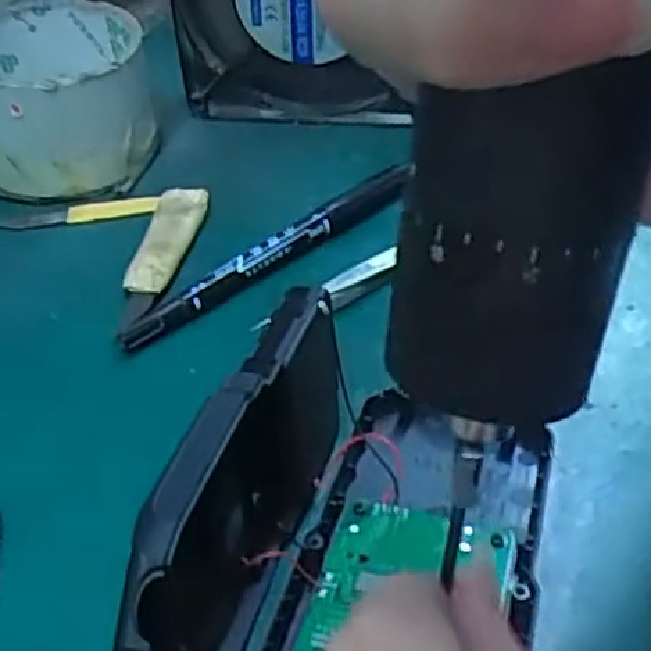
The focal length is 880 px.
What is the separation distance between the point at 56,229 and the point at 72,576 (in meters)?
0.16

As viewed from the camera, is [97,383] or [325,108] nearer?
[97,383]

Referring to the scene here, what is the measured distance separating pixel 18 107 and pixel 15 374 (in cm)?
11.0

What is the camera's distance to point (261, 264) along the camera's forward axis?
1.039ft

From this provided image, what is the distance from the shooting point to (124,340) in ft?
0.95

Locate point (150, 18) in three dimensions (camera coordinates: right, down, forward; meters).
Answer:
(-0.103, -0.180, 0.508)

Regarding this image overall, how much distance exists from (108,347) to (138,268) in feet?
0.12

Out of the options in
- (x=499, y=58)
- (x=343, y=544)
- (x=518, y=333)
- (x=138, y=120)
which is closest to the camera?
(x=499, y=58)

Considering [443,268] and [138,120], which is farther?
[138,120]

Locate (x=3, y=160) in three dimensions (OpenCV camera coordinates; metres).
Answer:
(-0.131, -0.067, 0.350)

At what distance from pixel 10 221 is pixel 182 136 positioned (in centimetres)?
8.9

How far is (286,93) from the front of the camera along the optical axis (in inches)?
16.11

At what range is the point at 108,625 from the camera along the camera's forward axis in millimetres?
221

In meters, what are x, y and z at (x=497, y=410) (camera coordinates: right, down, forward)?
(0.026, 0.013, 0.135)

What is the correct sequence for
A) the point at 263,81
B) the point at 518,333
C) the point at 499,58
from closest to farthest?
the point at 499,58, the point at 518,333, the point at 263,81

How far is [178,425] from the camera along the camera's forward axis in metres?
0.27

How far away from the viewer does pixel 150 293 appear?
309 mm

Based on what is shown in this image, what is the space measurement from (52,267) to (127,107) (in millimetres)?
73

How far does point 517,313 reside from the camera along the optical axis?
0.13m

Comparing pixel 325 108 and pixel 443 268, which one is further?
pixel 325 108

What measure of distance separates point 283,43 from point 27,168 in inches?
4.81

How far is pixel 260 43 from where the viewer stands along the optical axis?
0.38 metres

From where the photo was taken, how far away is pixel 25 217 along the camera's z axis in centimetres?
35.6
